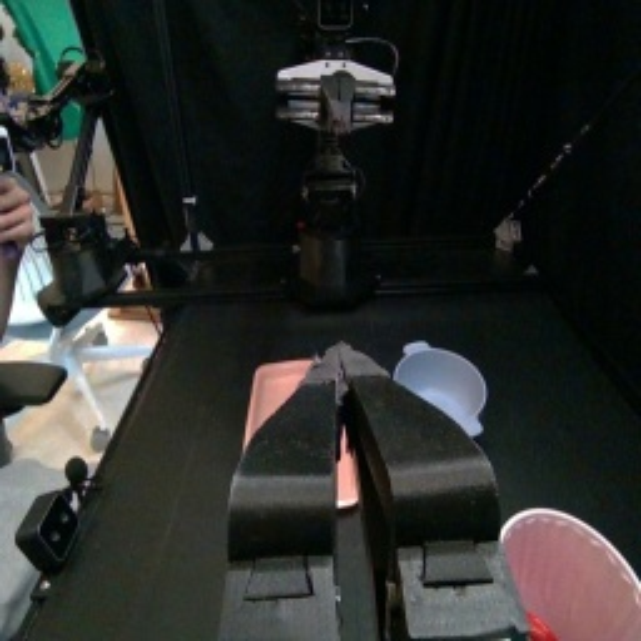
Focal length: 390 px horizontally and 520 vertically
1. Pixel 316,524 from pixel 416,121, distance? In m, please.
Approximately 0.901 metres.
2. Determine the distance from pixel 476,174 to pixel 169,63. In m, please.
Approximately 0.689 metres.
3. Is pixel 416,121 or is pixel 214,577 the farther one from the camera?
Pixel 416,121.
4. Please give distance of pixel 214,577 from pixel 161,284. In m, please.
Approximately 0.630 metres.
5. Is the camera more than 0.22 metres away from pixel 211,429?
Yes.
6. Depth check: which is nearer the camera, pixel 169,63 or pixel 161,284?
Pixel 169,63.
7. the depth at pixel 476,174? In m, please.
Approximately 0.908 metres.
